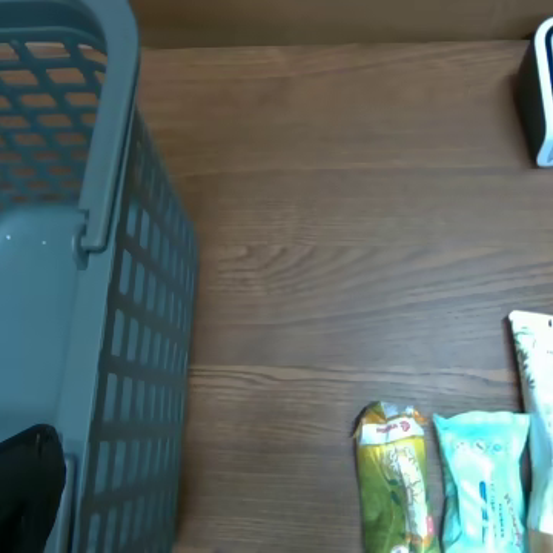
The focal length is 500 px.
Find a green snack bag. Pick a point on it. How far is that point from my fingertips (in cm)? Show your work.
Where the fingertips would meet: at (314, 454), depth ≈ 9.5 cm
Green snack bag: at (397, 519), depth ≈ 40.2 cm
Forward = object depth - fingertip depth = 40.2 - 9.5 = 30.7 cm
Right of the fingertips ≈ 6.4 cm
Down from the fingertips ≈ 16.2 cm
Straight-line distance = √(forward² + right² + down²) = √(30.7² + 6.4² + 16.2²) = 35.3 cm
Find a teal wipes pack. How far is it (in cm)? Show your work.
Pixel: (481, 437)
Opposite edges: (444, 482), (519, 482)
Size in the image = 519 - 444 = 75 px
Actual size ≈ 6.2 cm
Distance from the camera = focal length × actual size / size in the image = 500 × 6.2 / 75 = 41.3 cm
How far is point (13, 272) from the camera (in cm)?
50.2
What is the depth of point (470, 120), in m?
0.546
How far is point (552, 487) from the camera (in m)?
0.392
